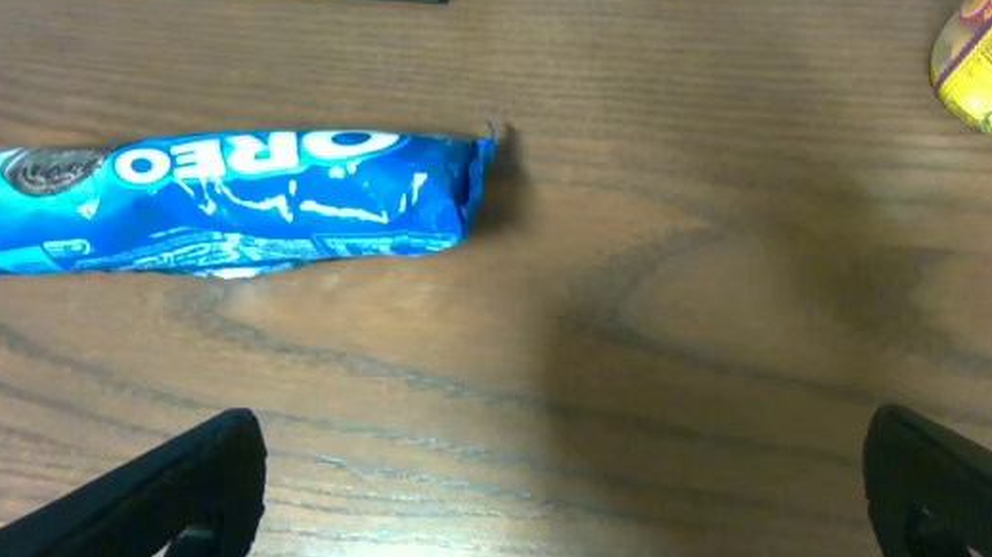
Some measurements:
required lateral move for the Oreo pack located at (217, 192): Left.
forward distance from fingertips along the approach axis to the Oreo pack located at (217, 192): 10 centimetres.
